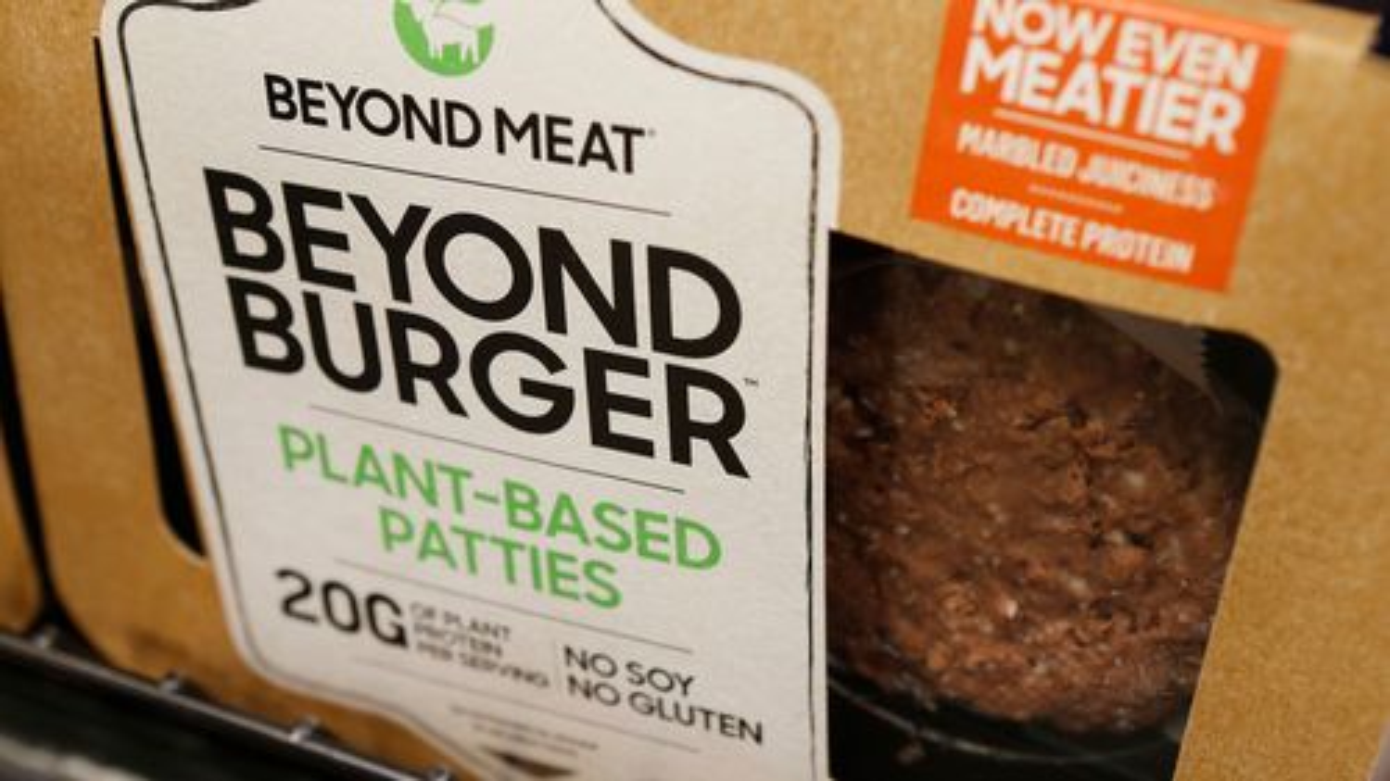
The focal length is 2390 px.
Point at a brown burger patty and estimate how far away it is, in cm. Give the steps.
Pixel: (1018, 504)
Edges: (863, 276), (1163, 715)
Apparent size = √((1163 - 863)² + (715 - 276)²) = 532 px
Real size ≈ 9.0 cm
Depth = focal length × real size / apparent size = 2390 × 9.0 / 532 = 40.4 cm
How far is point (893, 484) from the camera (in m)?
0.413
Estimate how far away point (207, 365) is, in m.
0.449
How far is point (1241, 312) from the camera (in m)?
0.360
